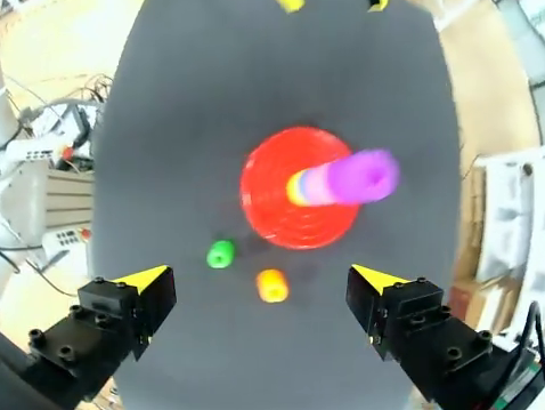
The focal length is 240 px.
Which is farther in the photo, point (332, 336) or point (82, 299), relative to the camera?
point (332, 336)

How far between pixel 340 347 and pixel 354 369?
75 mm

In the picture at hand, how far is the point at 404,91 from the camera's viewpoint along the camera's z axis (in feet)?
1.173

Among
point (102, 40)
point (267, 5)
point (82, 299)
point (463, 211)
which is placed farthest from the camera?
point (463, 211)

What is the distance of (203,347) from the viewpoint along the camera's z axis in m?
0.344

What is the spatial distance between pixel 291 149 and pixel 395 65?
0.276 metres

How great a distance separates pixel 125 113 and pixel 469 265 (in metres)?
1.958

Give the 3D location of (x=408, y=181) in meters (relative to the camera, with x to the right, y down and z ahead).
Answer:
(0.231, -0.037, 0.363)

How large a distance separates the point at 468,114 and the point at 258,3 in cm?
168.0

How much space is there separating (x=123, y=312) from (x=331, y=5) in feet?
1.736

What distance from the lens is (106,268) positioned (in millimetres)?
325

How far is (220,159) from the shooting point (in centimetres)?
33.5

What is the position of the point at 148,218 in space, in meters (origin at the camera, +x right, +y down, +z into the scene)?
(-0.185, 0.023, 0.329)

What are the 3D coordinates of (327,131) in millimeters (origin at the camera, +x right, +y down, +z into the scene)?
(84, -110, 348)

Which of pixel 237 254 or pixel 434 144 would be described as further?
pixel 434 144

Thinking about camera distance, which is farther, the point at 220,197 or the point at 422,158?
the point at 422,158

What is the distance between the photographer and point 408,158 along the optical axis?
1.185ft

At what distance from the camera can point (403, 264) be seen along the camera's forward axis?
0.366 metres

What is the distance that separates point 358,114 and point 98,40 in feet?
5.122

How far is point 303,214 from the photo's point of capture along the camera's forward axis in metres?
0.325

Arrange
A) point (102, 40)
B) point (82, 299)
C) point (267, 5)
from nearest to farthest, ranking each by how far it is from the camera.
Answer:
point (82, 299)
point (267, 5)
point (102, 40)

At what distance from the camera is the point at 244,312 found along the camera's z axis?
0.346 m

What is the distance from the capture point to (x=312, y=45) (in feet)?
1.117
